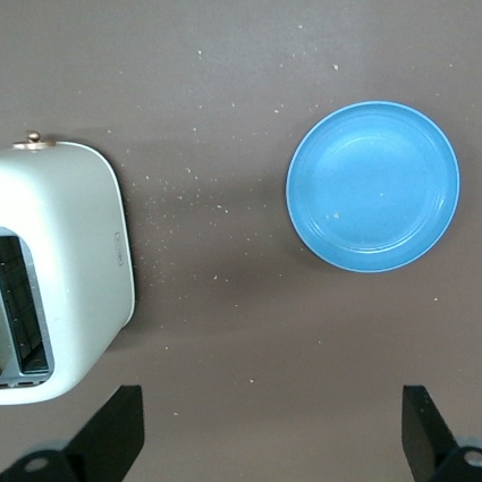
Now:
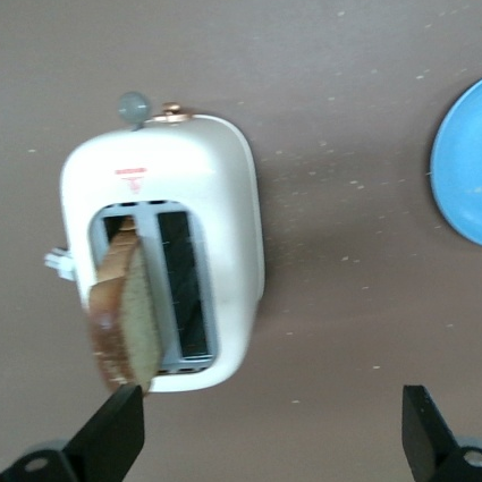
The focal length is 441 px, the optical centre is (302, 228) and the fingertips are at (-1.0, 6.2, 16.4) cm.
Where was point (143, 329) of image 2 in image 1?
out of view
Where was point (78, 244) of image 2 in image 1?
out of view
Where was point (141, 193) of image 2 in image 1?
out of view
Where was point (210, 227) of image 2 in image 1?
[39, 251]
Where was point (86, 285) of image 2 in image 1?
out of view
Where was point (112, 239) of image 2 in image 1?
out of view
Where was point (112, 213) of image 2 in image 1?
out of view
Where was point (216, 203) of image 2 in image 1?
[45, 229]
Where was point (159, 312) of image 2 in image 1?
out of view
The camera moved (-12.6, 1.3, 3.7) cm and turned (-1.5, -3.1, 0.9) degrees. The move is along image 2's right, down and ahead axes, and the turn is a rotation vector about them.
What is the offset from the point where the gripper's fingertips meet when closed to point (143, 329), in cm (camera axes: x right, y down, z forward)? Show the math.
Same point in image 1: out of view, so can't triangulate
Depth ≈ 32.7 cm
Right of the camera = (x - centre x) · depth / focal length = (143 - 302) · 32.7 / 441 = -11.8 cm
Down from the camera = (y - centre y) · depth / focal length = (329 - 228) · 32.7 / 441 = 7.5 cm
Offset = (right, down, depth) - fingertips = (-11.8, 7.5, 32.7) - (-1.0, 6.2, 16.4) = (-10.8, 1.3, 16.3) cm
Between the fingers? no
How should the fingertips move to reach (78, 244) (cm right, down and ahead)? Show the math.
Same point in image 1: out of view, so can't triangulate
Depth ≈ 33.3 cm
Right of the camera = (x - centre x) · depth / focal length = (78 - 302) · 33.3 / 441 = -16.9 cm
Down from the camera = (y - centre y) · depth / focal length = (244 - 228) · 33.3 / 441 = 1.2 cm
Offset = (right, down, depth) - fingertips = (-16.9, 1.2, 33.3) - (-1.0, 6.2, 16.4) = (-15.9, -5.0, 16.9) cm
Between the fingers? no
